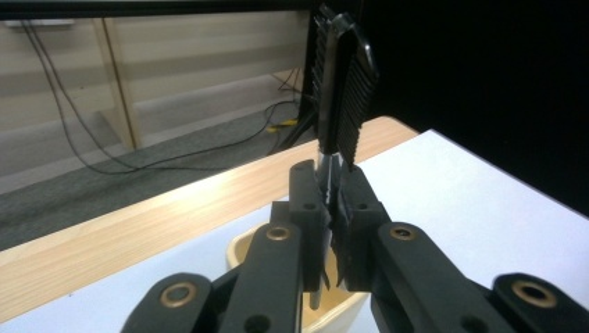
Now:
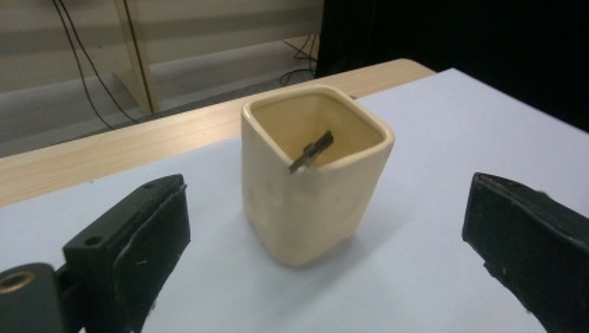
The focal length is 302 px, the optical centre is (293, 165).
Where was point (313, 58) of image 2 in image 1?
[297, 90]
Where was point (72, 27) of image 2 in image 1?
[53, 70]
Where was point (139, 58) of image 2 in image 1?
[122, 97]
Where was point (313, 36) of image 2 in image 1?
[296, 70]
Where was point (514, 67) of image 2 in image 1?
[488, 113]
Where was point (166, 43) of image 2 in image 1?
[150, 82]
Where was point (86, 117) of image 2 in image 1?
[64, 155]
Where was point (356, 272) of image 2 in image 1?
out of view
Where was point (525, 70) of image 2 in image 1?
[498, 116]
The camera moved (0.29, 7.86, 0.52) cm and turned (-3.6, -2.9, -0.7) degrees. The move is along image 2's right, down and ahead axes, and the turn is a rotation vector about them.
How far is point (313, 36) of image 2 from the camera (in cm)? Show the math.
Same point in image 1: (296, 70)
Lens distortion: small
Corrected for the turn = (296, 70) rotated by (3.6, 2.9, 0.7) degrees = (313, 49)
Parallax in y = 49 - 36 = 13 px
Pixels from centre = 49 - 165 = -116 px
Depth = (focal length × move down - pixels from centre × move ahead) / parallax = (302 × 7.86 - (-116) × 0.52) / 13 = (2373.72 - (-60.32)) / 13 = 2434.04 / 13 = 187.2 cm
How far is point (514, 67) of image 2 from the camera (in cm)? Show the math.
Same point in image 1: (488, 113)
Lens distortion: small
Corrected for the turn = (488, 113) rotated by (3.6, 2.9, 0.7) degrees = (514, 94)
Parallax in y = 94 - 67 = 27 px
Pixels from centre = 94 - 165 = -71 px
Depth = (focal length × move down - pixels from centre × move ahead) / parallax = (302 × 7.86 - (-71) × 0.52) / 27 = (2373.72 - (-36.92)) / 27 = 2410.64 / 27 = 89.3 cm
